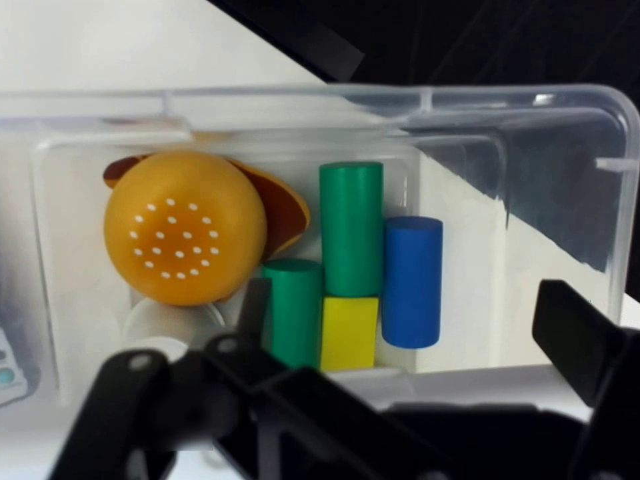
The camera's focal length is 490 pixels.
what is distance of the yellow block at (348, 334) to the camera 24.1 centimeters
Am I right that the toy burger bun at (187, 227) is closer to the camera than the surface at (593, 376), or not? no
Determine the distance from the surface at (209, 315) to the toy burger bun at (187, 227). 5.1 centimeters
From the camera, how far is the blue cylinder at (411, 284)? 23.4 centimeters
